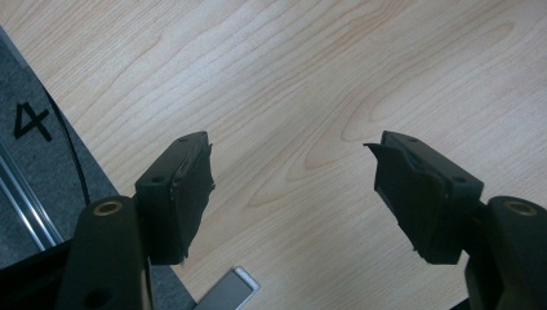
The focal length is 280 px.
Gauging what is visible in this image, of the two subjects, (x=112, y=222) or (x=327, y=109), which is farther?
(x=327, y=109)

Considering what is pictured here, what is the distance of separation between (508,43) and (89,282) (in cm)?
24.1

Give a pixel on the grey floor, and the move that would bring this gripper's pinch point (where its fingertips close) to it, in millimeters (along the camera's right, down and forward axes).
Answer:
(25,168), offset (-720, 30, 681)

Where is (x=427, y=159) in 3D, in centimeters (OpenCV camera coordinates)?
(4.6, 0.1, 8.3)

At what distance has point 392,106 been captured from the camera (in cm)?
18.0

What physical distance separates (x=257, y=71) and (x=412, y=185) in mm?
129

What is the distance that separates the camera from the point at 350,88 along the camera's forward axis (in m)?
0.181

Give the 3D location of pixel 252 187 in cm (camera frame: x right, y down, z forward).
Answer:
(-1.4, 2.1, 18.4)

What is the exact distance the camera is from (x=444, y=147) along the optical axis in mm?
179

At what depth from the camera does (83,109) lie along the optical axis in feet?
0.623

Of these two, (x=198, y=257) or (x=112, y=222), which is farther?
(x=198, y=257)

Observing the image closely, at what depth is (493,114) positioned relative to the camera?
17.7 centimetres

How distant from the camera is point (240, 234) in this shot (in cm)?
18.5

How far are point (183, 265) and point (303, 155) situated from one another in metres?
0.108

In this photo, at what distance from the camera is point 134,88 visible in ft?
0.617

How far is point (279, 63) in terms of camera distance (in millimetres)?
183

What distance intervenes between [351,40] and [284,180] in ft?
0.329
